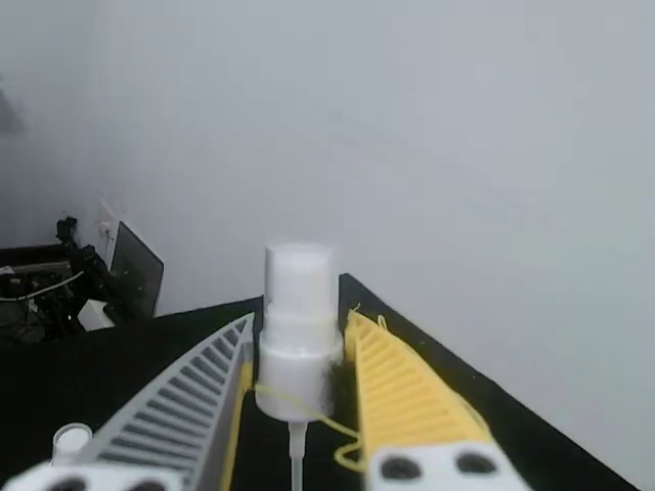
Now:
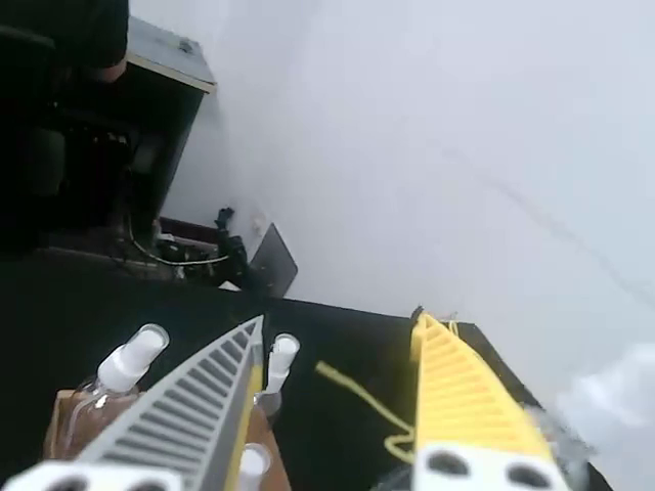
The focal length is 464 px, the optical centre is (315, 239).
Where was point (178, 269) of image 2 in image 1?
[28, 303]
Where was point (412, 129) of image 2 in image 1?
[233, 84]
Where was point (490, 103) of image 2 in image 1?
[301, 40]
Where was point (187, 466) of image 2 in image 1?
on the gripper
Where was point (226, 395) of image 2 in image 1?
on the gripper
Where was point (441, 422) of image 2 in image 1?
on the gripper
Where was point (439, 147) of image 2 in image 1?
[265, 99]
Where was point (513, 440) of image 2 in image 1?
on the gripper
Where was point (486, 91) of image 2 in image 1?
[293, 27]
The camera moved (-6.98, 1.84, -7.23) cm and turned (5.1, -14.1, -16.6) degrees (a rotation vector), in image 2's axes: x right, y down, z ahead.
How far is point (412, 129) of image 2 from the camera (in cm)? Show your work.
Same point in image 1: (233, 84)
Lens distortion: small
Without the rotation = (233, 84) rotated by (-5.1, 14.1, 16.6) degrees = (388, 128)
Parallax in x = 388 - 412 = -24 px
Pixels from centre = 388 - 315 = 73 px
Depth = (focal length * move right - pixels from centre * move ahead) / parallax = (464 * (-6.98) - 73 * (-7.23)) / (-24) = (-3238.72 - (-527.79)) / (-24) = -2710.93 / (-24) = 113.0 cm
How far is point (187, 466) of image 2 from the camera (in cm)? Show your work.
Same point in image 1: it moves with the camera, so can't triangulate
Estimated depth ≈ 7.9 cm
